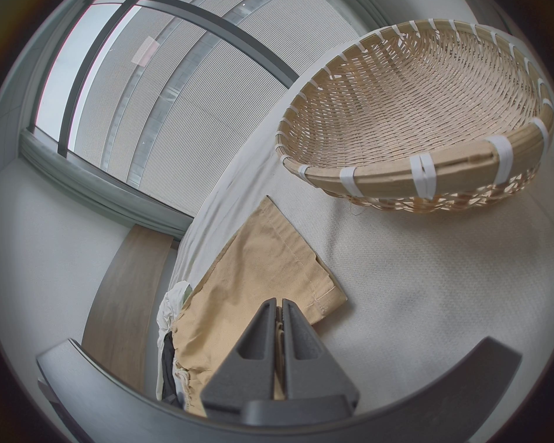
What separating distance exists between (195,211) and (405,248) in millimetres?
1426

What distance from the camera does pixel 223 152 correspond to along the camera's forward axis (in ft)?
3.455

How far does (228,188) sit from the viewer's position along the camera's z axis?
59.5 cm

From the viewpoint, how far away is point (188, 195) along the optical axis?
1.160 m

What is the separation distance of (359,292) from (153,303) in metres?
1.192

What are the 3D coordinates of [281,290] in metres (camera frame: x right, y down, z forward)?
(0.005, 0.081, 0.167)

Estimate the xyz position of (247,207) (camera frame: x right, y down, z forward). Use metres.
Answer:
(-0.069, -0.032, 0.352)

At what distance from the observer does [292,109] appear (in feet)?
0.562

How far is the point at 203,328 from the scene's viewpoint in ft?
0.747

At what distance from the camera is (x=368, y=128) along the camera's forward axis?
15.6 cm

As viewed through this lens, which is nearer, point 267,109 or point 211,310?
point 211,310

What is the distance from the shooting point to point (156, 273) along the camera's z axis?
908mm

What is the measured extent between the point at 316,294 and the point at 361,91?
27.3 centimetres

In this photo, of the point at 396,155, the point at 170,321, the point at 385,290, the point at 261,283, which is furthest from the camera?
the point at 170,321

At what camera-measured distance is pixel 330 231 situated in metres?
0.151

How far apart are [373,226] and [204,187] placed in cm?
127.5

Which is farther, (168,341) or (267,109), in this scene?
(267,109)

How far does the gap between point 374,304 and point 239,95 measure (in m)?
1.262

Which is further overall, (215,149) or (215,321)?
(215,149)

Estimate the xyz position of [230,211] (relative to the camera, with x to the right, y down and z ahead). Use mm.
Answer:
(-139, -29, 438)

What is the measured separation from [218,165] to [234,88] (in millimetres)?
577

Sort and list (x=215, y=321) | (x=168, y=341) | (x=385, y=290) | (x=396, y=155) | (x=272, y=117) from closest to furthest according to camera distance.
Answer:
(x=385, y=290) < (x=396, y=155) < (x=215, y=321) < (x=168, y=341) < (x=272, y=117)

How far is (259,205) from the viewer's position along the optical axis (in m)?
0.295
